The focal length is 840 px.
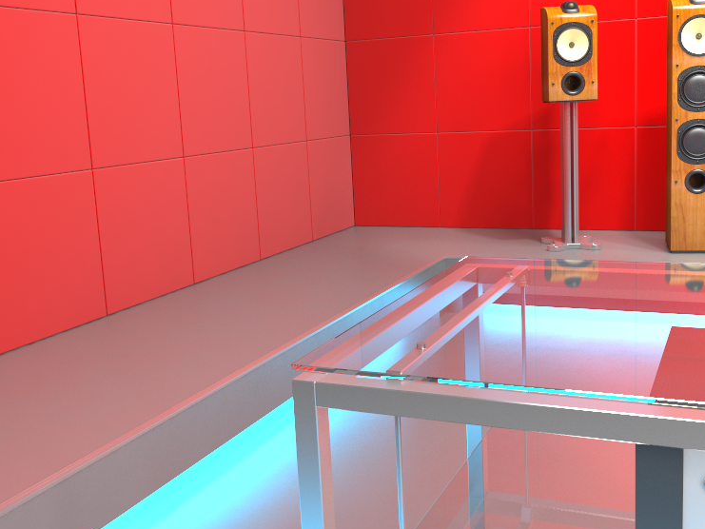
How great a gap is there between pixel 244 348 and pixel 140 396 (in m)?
0.42

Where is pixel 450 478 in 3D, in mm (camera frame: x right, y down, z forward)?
(244, 529, 2105)

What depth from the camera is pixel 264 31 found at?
3.75 metres

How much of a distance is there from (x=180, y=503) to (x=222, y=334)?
0.65 metres

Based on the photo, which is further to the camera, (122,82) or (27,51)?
(122,82)

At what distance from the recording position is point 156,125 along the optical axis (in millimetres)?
3102

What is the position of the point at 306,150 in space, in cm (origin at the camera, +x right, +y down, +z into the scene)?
(-22, -56, 414)

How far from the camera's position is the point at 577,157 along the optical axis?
142 inches

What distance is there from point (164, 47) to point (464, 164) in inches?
70.3

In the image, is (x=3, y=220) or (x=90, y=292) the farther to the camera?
(x=90, y=292)

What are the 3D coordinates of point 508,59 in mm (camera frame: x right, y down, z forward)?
(774, -1018, 4135)

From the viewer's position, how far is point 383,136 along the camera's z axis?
4.50 m

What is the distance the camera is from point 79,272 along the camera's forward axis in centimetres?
278

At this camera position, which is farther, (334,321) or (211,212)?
(211,212)

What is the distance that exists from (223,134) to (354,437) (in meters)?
1.59

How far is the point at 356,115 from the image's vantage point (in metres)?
4.54

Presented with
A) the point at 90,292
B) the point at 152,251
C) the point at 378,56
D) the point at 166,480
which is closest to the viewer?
the point at 166,480

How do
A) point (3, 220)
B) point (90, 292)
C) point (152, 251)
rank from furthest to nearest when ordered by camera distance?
point (152, 251) → point (90, 292) → point (3, 220)

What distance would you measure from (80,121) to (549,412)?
2377 mm

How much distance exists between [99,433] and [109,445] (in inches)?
3.6

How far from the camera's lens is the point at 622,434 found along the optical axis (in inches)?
26.8

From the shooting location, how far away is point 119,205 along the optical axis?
9.65 feet

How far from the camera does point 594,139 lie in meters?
4.04
